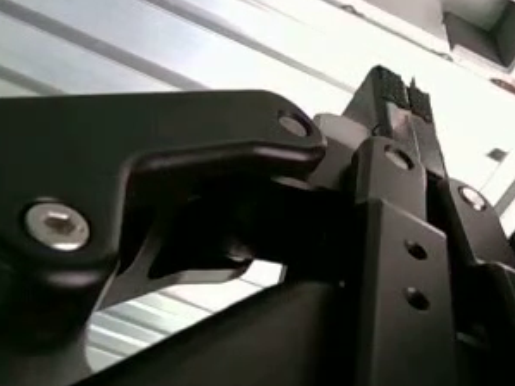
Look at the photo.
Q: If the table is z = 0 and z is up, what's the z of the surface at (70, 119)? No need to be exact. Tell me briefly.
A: It's 26cm up.
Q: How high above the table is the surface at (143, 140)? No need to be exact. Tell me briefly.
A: It's 26cm up.
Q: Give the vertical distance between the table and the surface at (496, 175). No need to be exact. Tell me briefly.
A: Its height is 0cm.
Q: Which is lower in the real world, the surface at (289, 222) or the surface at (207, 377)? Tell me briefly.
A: It's the surface at (289, 222).
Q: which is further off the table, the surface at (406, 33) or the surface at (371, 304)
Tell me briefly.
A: It's the surface at (371, 304).
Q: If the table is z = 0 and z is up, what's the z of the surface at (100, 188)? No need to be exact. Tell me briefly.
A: It's 28cm up.
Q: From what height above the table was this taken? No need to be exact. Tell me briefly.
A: The camera is at 34cm.
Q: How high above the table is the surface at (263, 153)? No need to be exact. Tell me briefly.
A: Its height is 25cm.
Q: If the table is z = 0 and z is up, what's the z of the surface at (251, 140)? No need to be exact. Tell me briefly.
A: Its height is 25cm.
